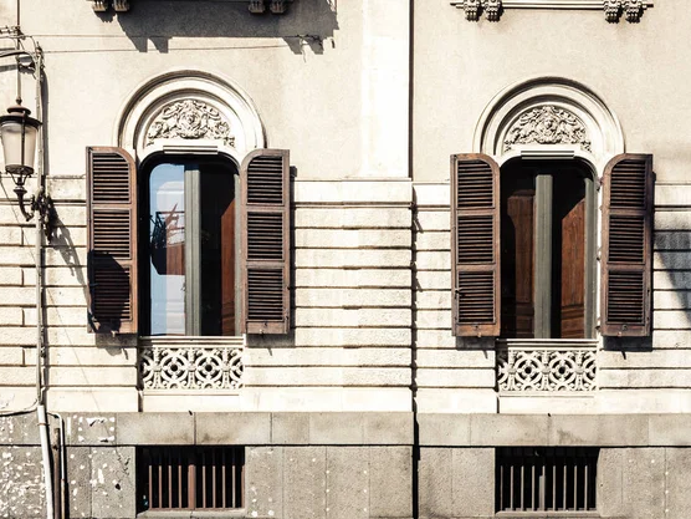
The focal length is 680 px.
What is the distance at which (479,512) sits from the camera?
9.93 metres

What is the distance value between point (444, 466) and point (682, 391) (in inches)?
147

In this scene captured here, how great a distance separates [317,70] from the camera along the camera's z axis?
9905mm

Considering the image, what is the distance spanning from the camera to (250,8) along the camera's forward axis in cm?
978

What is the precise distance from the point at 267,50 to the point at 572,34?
178 inches

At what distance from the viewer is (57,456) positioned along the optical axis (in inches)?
380

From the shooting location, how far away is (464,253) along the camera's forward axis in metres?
9.83

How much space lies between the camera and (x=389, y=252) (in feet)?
32.1

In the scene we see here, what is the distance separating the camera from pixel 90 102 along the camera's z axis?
386 inches

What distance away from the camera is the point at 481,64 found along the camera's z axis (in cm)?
1002

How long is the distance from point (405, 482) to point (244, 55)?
6626 mm

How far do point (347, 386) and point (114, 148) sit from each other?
4.77 meters

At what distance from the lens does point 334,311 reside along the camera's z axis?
9890mm

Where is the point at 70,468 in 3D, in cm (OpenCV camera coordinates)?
(-395, 300, 968)

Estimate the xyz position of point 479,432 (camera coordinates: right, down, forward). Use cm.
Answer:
(194, 251, 982)

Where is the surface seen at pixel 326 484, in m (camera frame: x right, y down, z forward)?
(-0.28, 3.26, 9.78)

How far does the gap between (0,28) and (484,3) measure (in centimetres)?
700

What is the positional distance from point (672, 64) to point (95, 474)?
1040cm
